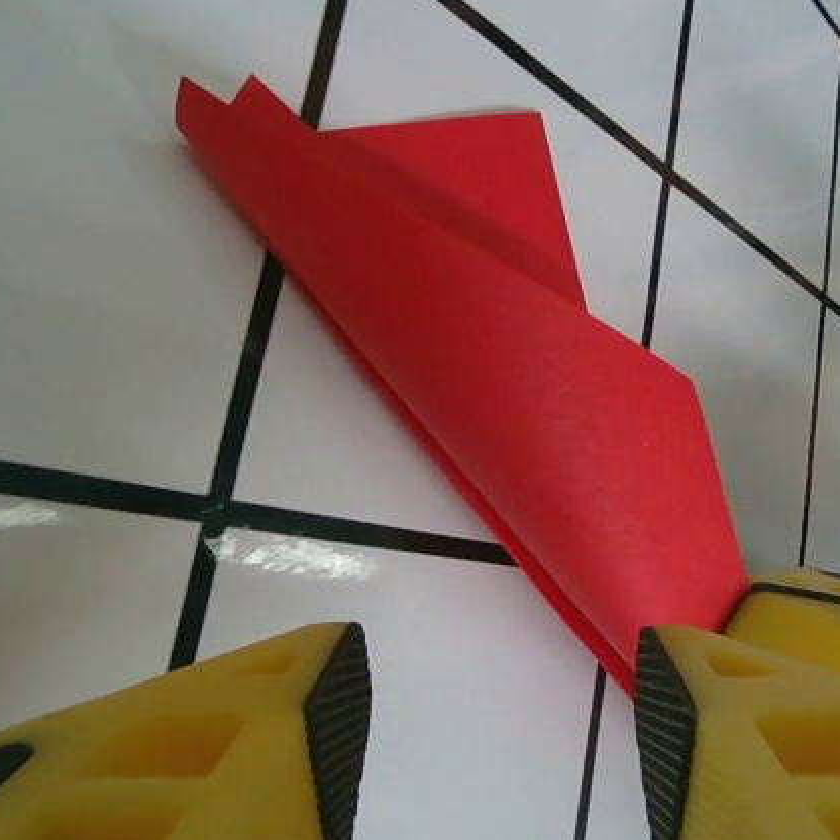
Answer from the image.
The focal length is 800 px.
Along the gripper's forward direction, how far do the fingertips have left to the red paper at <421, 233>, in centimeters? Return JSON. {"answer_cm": 4.5}
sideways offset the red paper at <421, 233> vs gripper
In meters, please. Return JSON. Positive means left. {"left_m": 0.012}
